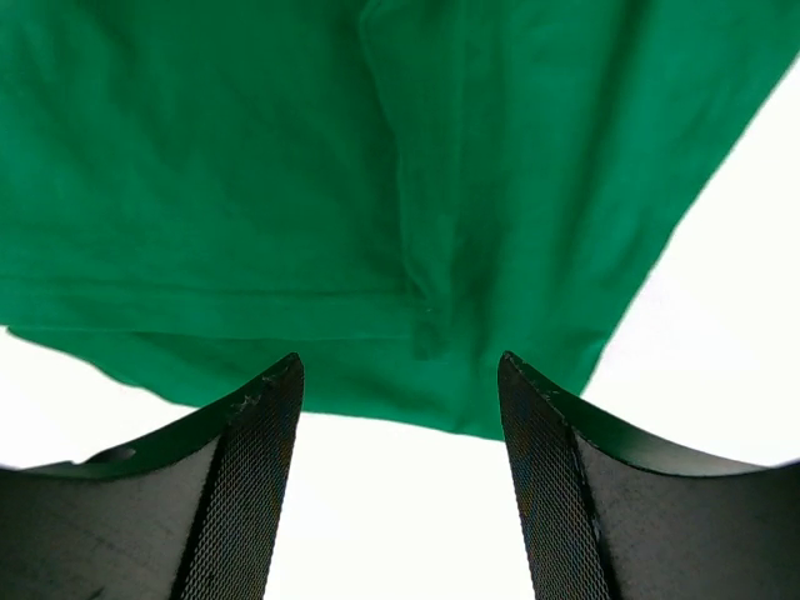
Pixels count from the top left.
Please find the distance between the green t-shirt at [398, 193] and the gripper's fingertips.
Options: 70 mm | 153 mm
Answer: 70 mm
